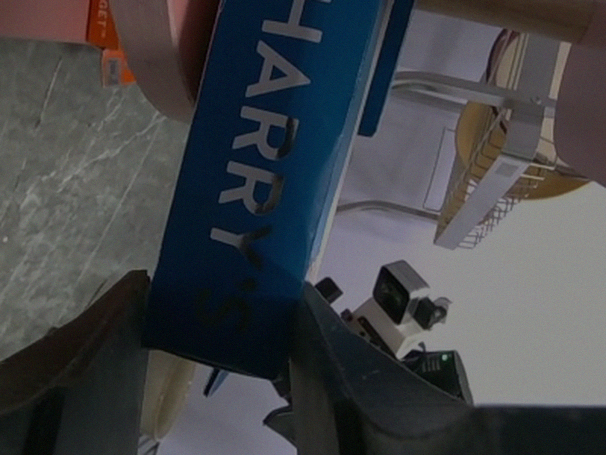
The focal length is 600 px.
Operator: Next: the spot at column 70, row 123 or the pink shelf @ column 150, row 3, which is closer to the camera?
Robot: The pink shelf @ column 150, row 3
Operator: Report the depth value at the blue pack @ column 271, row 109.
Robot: 12.3 cm
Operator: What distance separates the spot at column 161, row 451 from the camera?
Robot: 102.6 cm
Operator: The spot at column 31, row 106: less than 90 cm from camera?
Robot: Yes
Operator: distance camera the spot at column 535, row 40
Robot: 58.4 cm
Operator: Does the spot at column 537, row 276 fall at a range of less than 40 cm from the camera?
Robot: No
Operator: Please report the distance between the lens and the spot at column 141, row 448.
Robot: 93.8 cm
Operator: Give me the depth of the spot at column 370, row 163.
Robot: 103.4 cm
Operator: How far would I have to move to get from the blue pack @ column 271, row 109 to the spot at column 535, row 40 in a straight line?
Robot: 53.6 cm
